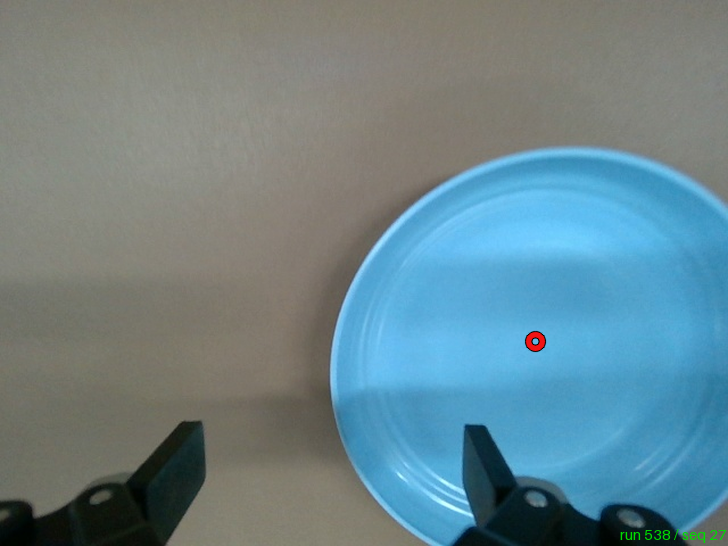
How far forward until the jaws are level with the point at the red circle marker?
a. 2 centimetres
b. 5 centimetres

b. 5 centimetres

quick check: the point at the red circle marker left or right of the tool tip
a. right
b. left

a. right

